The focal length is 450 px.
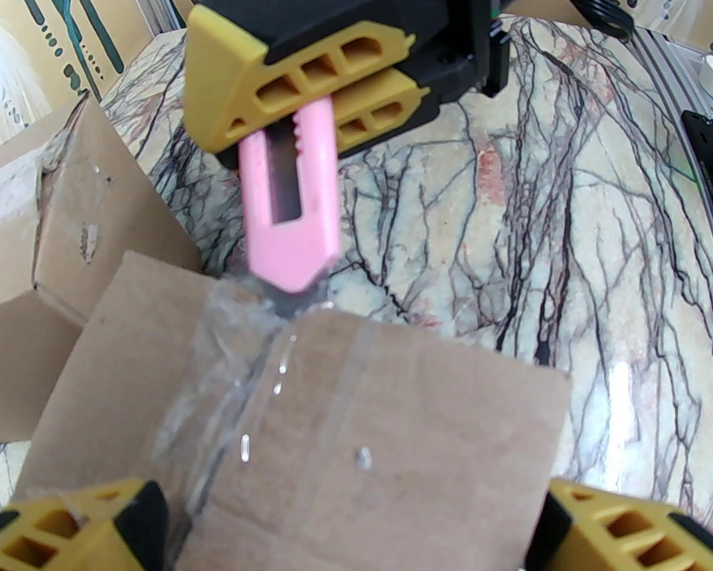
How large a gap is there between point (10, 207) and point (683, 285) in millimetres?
415

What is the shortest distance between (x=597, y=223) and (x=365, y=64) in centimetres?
26.7

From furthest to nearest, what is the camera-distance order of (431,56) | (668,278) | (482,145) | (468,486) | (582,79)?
1. (582,79)
2. (482,145)
3. (668,278)
4. (431,56)
5. (468,486)

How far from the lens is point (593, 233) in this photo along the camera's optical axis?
0.29 metres

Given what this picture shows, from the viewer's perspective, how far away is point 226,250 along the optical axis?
32.8 centimetres

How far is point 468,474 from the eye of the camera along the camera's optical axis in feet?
0.25

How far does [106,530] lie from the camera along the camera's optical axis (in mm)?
62

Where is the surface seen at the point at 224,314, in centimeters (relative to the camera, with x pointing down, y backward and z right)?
(0.7, -10.3, -3.2)

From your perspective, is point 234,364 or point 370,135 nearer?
point 234,364

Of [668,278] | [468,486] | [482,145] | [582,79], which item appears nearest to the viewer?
[468,486]

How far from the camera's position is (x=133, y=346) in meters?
0.10

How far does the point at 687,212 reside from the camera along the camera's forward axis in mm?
292

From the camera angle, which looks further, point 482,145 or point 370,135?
point 482,145

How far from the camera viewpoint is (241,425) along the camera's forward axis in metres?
0.09

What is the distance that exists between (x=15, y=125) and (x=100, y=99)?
0.540ft

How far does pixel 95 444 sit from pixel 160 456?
0.073 feet

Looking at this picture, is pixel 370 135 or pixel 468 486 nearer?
pixel 468 486

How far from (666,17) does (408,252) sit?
56.7cm

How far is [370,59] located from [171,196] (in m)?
0.32

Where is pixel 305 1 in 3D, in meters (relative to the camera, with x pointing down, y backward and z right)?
(-0.065, -0.085, -0.011)

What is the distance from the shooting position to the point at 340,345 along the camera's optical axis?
94 mm

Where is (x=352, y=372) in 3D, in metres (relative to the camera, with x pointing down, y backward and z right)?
(0.018, -0.091, -0.001)

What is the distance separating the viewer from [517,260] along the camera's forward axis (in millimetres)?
292
